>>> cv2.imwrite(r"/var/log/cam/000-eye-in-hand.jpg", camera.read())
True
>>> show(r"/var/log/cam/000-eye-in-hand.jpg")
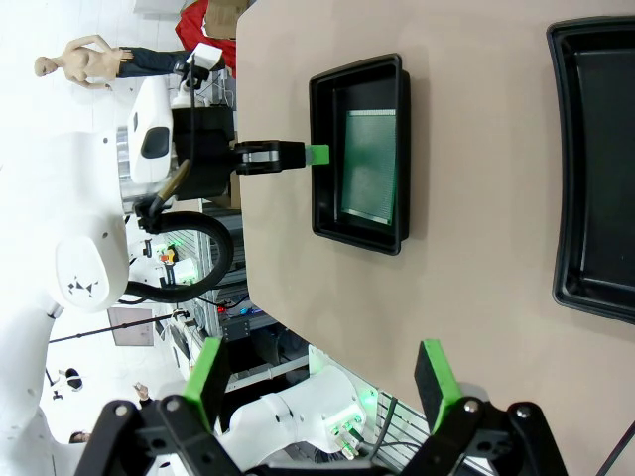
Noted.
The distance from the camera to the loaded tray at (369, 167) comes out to thirty-eight centimetres.
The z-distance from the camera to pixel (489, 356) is twenty-eight centimetres.
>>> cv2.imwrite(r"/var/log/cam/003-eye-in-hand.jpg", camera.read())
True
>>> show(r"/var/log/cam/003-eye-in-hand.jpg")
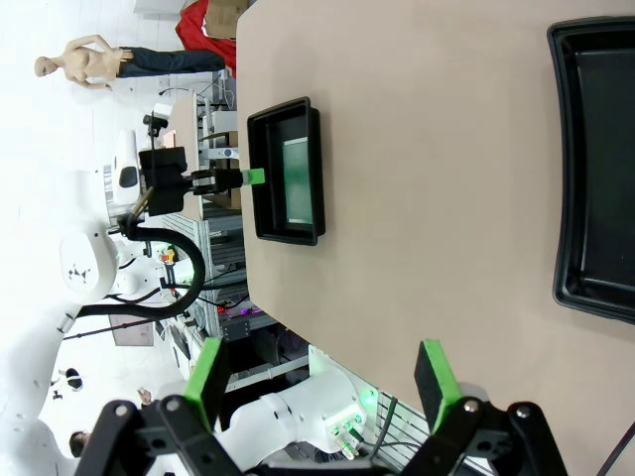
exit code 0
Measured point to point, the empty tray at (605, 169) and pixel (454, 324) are twenty centimetres apart.
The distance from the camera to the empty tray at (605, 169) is eighteen centimetres.
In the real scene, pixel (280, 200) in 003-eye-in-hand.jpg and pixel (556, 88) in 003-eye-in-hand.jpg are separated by forty-two centimetres, point to point.
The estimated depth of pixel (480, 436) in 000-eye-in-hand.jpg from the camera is nine centimetres.
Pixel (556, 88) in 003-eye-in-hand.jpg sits twenty centimetres from the camera.
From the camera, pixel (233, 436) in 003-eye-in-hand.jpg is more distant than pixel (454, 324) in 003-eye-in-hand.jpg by twenty-four centimetres.
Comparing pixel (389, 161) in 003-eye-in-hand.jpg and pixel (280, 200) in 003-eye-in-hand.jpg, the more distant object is pixel (280, 200) in 003-eye-in-hand.jpg.
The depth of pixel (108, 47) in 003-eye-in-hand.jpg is two hundred six centimetres.
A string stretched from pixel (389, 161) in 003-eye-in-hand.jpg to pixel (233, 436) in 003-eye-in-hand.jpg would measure fifty-two centimetres.
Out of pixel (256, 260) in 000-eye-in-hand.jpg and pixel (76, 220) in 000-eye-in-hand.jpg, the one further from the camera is pixel (256, 260) in 000-eye-in-hand.jpg.
